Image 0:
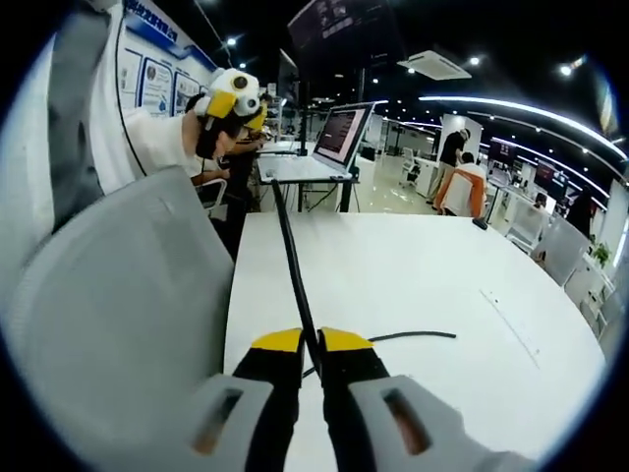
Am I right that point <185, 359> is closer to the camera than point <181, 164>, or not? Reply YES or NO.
YES

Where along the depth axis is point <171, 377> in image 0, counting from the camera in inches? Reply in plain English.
That's 6.7 inches.

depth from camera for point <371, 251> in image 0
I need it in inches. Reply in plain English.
Depth: 20.4 inches.

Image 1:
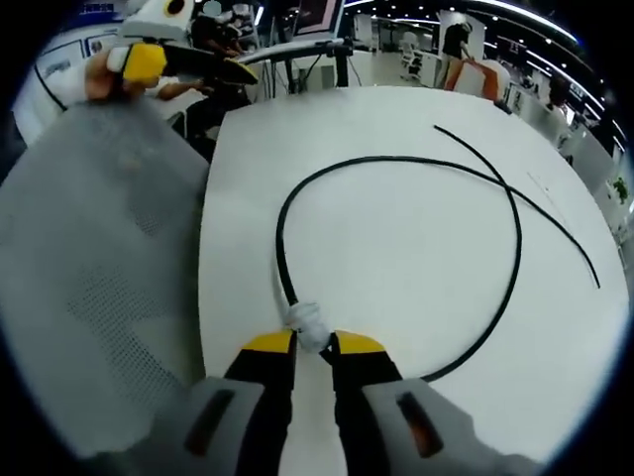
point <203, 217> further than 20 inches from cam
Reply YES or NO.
NO

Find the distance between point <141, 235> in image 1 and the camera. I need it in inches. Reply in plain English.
Roughly 6.7 inches from the viewpoint.

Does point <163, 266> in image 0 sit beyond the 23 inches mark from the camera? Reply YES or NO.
NO

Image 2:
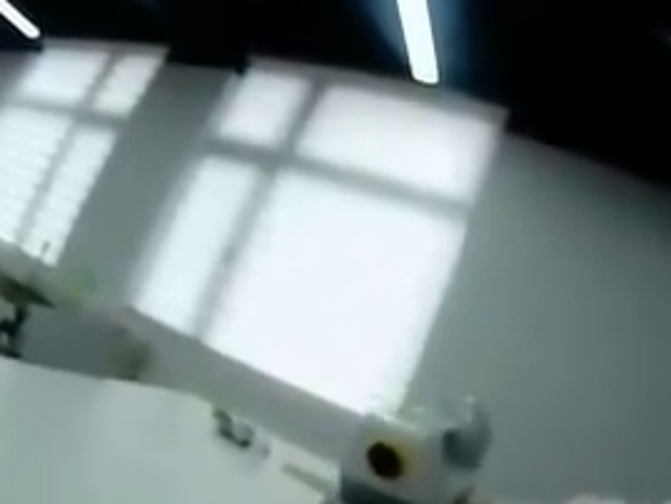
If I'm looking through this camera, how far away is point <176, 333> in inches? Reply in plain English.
About 104.0 inches.

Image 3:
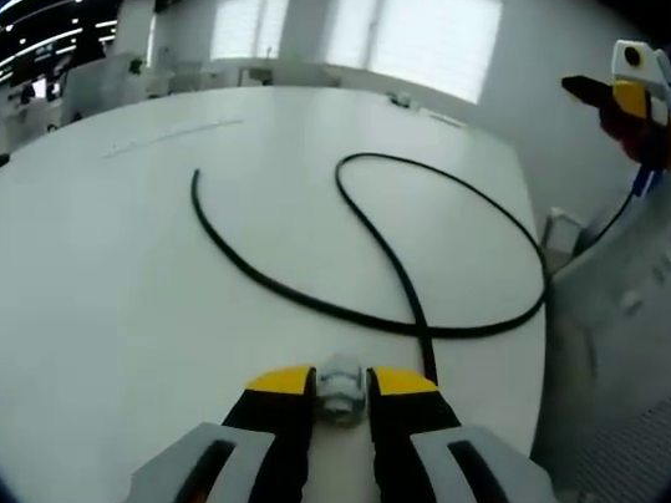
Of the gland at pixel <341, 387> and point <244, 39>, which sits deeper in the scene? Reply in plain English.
Point <244, 39> sits farther back.

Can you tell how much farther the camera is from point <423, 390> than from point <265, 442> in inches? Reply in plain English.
Around 1.1 inches deeper.

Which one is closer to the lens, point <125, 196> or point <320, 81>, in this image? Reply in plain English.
Point <125, 196> is nearer the lens.

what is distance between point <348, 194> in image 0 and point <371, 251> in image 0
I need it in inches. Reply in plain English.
Straight line: 12.8 inches.

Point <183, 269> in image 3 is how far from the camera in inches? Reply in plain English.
Somewhere near 6.2 inches.

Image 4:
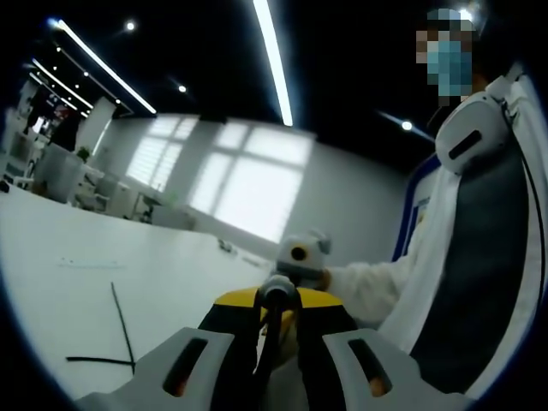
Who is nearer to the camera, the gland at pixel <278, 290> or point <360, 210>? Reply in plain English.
Going with the gland at pixel <278, 290>.

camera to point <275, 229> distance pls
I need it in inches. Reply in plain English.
It's about 95.0 inches away.

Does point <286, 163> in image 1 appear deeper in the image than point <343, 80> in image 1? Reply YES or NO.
NO

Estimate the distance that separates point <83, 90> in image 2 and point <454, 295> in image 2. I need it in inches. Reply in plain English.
About 114.0 inches.

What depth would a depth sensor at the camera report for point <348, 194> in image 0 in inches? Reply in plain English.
The camera is 30.5 inches from point <348, 194> in image 0.

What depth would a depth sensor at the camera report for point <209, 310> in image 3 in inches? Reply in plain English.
5.5 inches from the camera.

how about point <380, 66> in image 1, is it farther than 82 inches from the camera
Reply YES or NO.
YES

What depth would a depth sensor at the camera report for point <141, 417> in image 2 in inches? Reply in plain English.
Depth: 52.0 inches.

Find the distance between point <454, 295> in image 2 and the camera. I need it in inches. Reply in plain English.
Around 94.2 inches.

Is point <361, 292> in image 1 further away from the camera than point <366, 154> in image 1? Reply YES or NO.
NO

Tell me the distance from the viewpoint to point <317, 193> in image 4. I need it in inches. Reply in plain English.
Roughly 95.2 inches.

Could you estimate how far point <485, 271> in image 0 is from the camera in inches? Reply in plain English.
Estimated at 17.9 inches.

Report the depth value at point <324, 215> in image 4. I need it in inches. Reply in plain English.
Around 92.7 inches.

